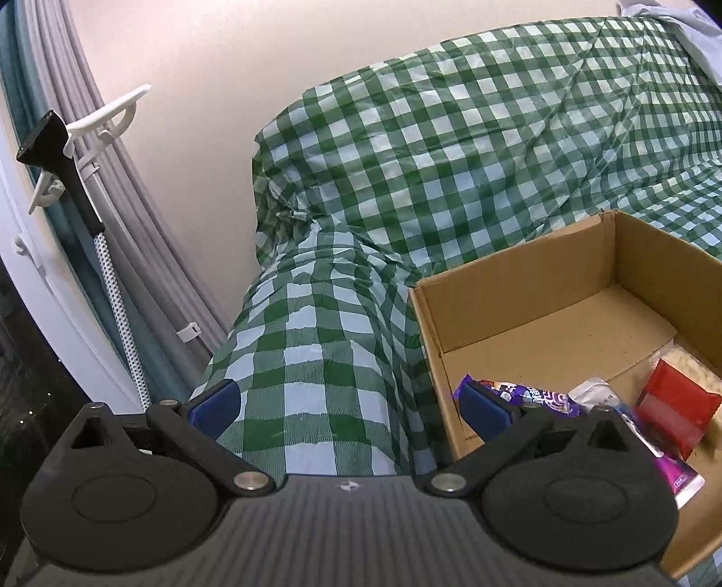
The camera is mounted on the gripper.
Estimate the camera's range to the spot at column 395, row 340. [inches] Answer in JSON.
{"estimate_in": 17.4}
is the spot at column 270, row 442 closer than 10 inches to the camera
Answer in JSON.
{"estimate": true}
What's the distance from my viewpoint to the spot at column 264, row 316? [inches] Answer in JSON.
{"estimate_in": 13.7}
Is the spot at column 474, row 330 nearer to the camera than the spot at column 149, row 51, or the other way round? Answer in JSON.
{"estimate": "spot at column 474, row 330"}
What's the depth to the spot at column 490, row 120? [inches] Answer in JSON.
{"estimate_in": 20.3}
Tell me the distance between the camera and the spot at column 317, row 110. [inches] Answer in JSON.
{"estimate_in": 21.7}
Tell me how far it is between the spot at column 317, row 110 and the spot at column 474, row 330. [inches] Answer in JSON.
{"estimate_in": 18.7}
